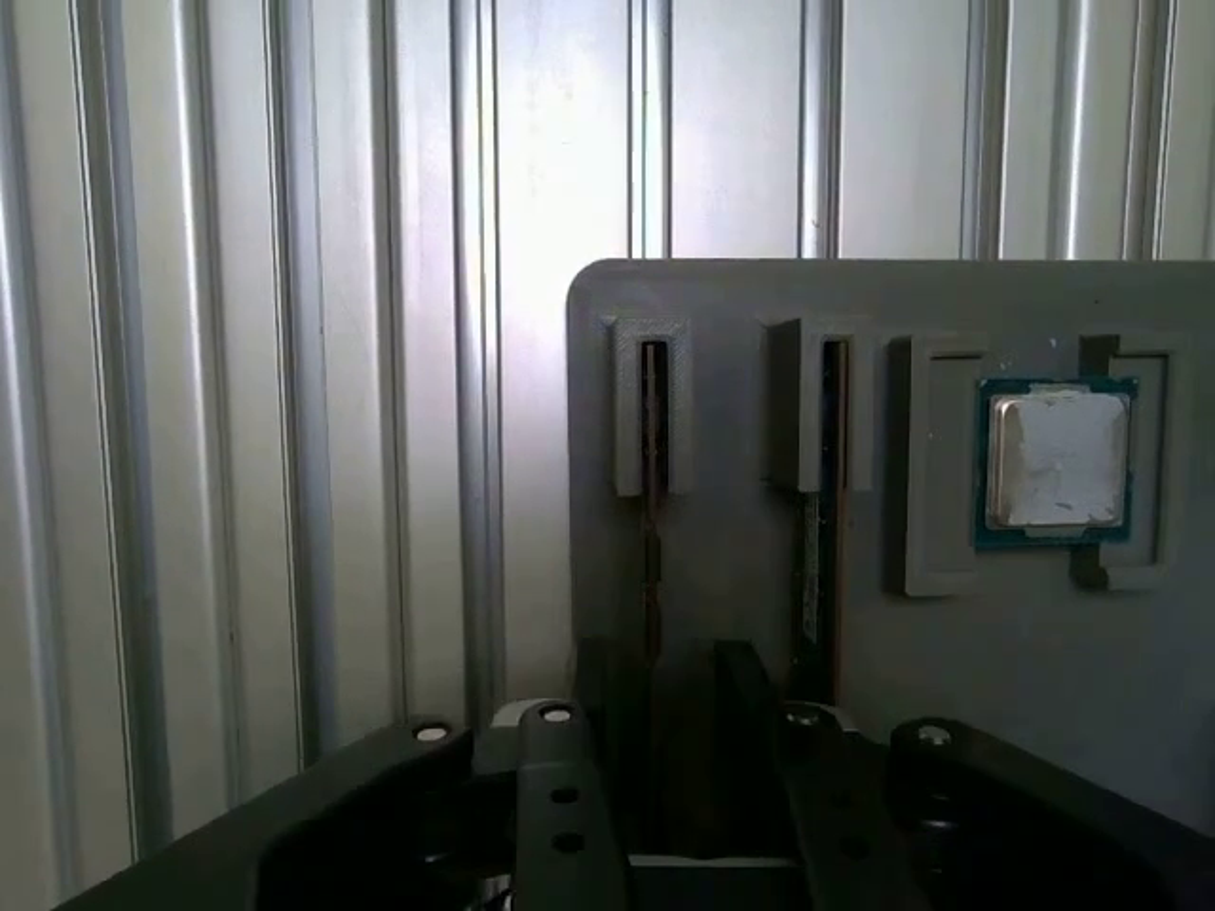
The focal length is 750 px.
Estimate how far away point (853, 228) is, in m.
0.17
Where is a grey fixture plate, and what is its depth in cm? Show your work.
Position in the image: (1069, 653)
Opposite edges: (891, 262), (891, 725)
Apparent size = 725 − 262 = 463 px
Real size ≈ 10.7 cm
Depth = focal length × real size / apparent size = 750 × 10.7 / 463 = 17.3 cm
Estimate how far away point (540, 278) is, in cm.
16.9
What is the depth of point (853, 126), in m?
0.17
